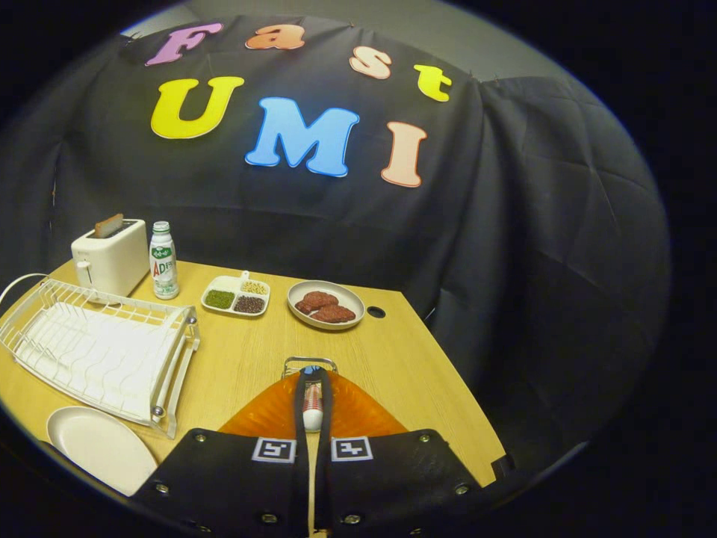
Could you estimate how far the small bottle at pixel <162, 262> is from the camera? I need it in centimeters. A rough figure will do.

37

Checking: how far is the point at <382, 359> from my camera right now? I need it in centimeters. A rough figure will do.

46

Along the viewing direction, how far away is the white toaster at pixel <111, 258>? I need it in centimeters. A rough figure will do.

29

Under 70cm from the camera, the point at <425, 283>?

no

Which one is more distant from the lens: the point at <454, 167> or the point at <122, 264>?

point at <454, 167>

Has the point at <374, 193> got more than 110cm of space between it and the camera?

no

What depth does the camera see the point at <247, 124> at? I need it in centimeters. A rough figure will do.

59

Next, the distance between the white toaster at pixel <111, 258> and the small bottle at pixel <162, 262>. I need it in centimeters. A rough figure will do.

12

